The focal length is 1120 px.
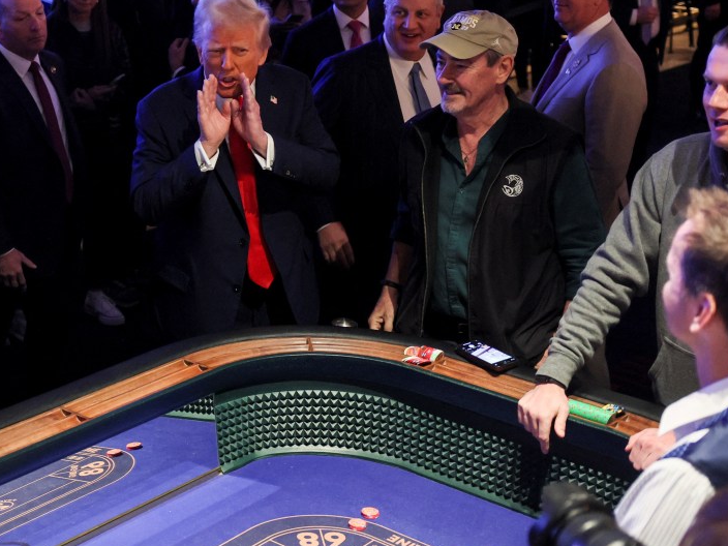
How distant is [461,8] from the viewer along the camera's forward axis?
5.05m

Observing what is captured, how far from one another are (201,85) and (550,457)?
5.05 ft

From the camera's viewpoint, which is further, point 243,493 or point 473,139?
point 473,139

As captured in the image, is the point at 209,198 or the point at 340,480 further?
the point at 209,198

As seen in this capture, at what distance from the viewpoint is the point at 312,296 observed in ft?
10.9

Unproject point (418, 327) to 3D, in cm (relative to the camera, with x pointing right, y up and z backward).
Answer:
(14, -15, -300)

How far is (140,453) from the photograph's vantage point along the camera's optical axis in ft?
8.70

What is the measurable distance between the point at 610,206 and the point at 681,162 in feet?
5.69

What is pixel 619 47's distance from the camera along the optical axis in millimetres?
3912

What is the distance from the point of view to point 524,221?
2.90 meters

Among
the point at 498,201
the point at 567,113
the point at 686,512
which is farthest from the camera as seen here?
the point at 567,113

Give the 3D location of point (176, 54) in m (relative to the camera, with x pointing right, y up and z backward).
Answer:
(-0.89, 1.03, -5.29)

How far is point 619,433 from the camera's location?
2210 millimetres

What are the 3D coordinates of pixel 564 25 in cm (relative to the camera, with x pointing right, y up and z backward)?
(72, 90, -408)

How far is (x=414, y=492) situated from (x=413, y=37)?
2.03 meters

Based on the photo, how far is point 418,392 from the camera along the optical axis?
8.42 feet

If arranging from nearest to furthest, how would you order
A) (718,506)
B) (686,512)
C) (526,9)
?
(718,506) → (686,512) → (526,9)

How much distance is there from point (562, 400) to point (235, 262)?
120 centimetres

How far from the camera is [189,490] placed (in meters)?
2.48

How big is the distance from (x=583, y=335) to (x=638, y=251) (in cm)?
22

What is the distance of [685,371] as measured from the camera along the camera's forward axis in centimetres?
241

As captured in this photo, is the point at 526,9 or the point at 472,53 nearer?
the point at 472,53

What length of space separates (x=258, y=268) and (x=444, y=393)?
91 cm
